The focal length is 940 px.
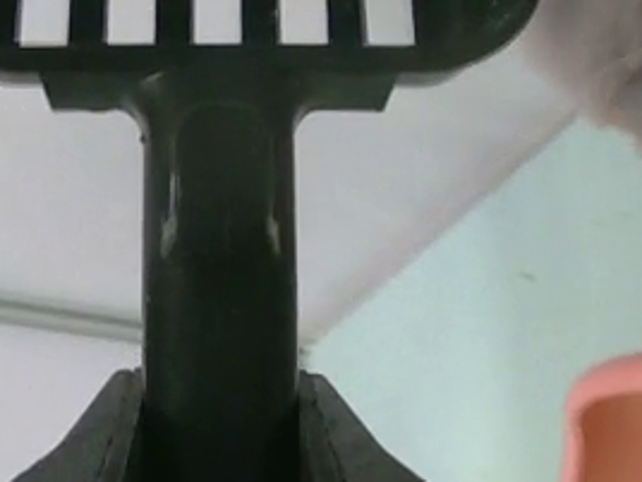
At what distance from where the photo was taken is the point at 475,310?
0.797 m

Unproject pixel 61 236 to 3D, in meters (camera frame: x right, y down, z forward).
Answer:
(-0.257, -0.004, 0.908)

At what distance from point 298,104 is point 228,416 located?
0.047 meters

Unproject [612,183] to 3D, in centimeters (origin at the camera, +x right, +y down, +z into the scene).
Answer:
(19.9, -3.9, 66.9)

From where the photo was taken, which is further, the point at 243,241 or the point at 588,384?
the point at 588,384

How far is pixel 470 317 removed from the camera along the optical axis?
80.4cm

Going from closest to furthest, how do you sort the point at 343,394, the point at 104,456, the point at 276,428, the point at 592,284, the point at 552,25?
the point at 104,456 → the point at 276,428 → the point at 552,25 → the point at 592,284 → the point at 343,394

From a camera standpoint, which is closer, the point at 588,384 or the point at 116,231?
the point at 588,384

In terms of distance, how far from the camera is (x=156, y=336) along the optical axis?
0.126m

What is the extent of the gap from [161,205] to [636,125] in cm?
13.7

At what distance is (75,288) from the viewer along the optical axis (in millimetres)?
1020

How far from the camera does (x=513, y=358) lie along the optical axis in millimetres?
734

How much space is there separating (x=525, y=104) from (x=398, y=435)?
0.334m

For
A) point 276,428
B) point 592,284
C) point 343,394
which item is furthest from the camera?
point 343,394

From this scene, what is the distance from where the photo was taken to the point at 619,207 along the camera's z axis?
0.657 m

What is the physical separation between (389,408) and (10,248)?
1.348 feet

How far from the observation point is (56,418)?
1038 mm

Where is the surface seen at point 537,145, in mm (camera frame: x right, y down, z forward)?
(171, -75, 768)

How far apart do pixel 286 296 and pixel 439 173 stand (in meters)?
0.688

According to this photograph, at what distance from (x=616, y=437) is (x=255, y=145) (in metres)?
0.324

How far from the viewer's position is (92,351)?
3.570ft

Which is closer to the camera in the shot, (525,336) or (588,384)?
(588,384)

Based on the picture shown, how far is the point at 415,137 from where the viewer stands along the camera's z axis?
75.9 cm
